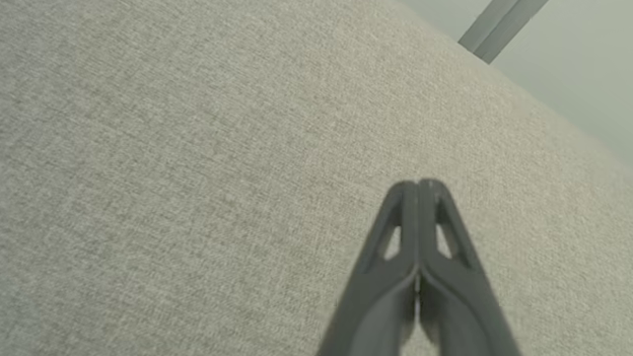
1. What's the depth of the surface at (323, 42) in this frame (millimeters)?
It's about 295 millimeters away.
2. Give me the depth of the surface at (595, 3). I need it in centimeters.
Estimated at 65.9 centimeters.
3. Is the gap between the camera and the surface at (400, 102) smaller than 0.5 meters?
yes
